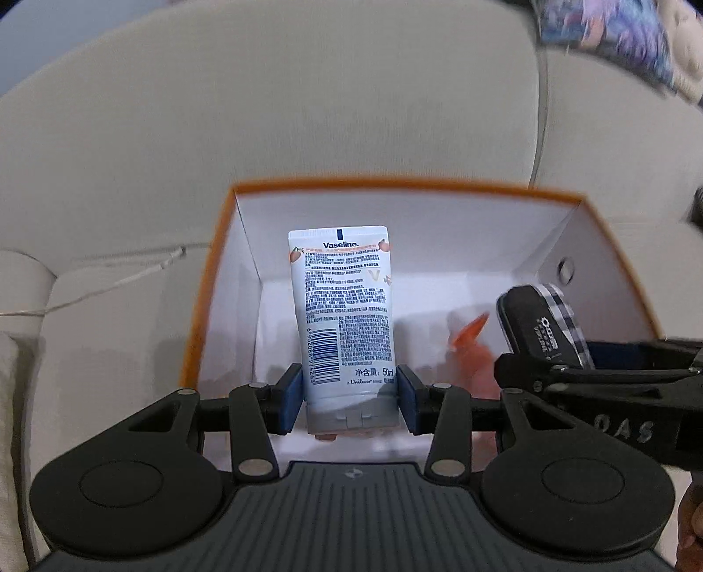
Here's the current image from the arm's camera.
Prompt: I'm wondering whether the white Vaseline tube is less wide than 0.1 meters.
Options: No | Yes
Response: Yes

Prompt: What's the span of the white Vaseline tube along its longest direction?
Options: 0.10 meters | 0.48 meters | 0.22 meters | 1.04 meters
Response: 0.10 meters

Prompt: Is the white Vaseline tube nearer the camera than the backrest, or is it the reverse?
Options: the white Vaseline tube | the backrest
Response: the white Vaseline tube

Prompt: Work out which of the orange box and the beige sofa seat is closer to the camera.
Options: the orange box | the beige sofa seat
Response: the orange box

